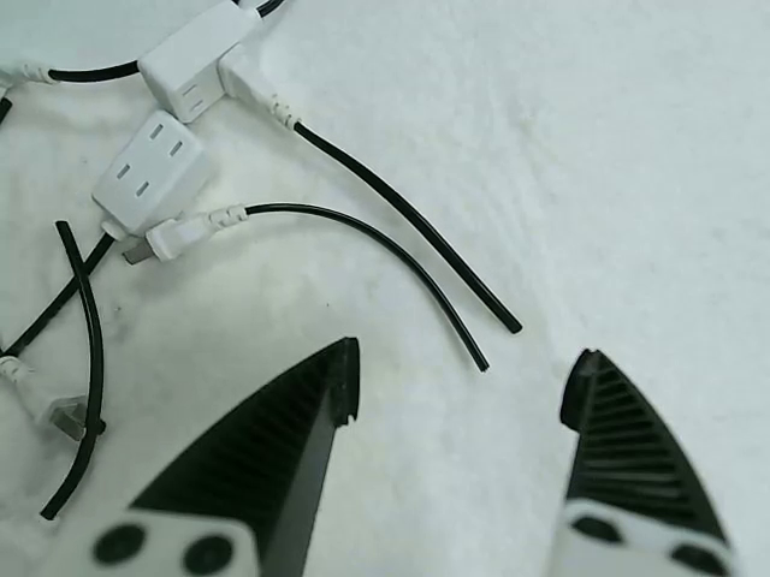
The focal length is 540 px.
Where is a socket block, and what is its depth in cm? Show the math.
Pixel: (150, 168)
Endpoints: (119, 224), (191, 132)
Apparent size = sqrt((191 - 119)^2 + (224 - 132)^2) = 117 px
True size: about 4.8 cm
Distance from the camera = focal length * true size / apparent size = 540 * 4.8 / 117 = 22.2 cm
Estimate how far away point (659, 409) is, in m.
0.211
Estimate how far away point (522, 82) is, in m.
0.236
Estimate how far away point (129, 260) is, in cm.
22.7
